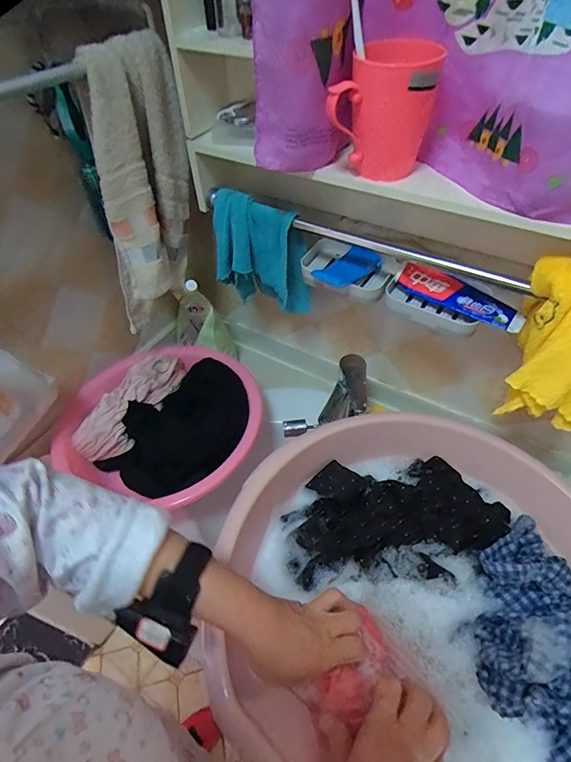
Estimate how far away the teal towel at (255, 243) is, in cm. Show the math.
Edges: (217, 189), (306, 311)
True span ≈ 23.3 cm
Span in pixels = √((306 - 217)² + (311 - 189)²) = 151 px
Focal length ≈ 420 px
Depth = focal length · true span / span in pixels = 420 · 23.3 / 151 = 64.8 cm
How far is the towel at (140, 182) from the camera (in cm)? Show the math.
Edges: (116, 35), (171, 292)
True span ≈ 37.4 cm
Span in pixels = √((171 - 116)² + (292 - 35)²) = 263 px
Depth = focal length · true span / span in pixels = 420 · 37.4 / 263 = 59.7 cm
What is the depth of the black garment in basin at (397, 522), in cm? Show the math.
Edges: (288, 563), (510, 513)
True span ≈ 29.9 cm
Span in pixels = √((510 - 288)² + (563 - 513)²) = 228 px
Depth = focal length · true span / span in pixels = 420 · 29.9 / 228 = 55.1 cm
